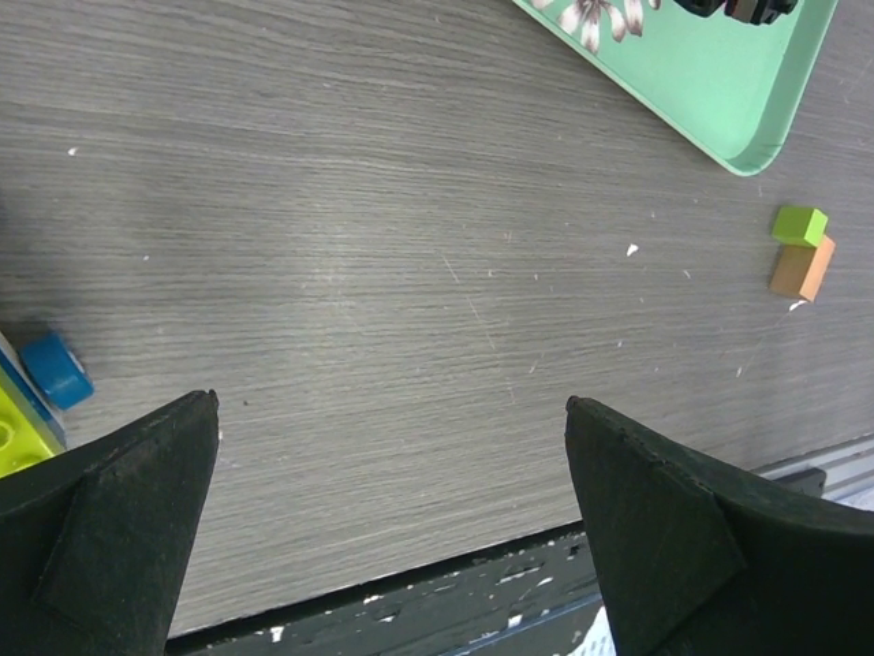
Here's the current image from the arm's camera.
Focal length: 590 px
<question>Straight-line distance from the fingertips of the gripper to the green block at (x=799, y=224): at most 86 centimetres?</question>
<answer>Yes</answer>
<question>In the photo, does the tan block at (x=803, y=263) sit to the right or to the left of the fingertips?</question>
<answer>Right</answer>
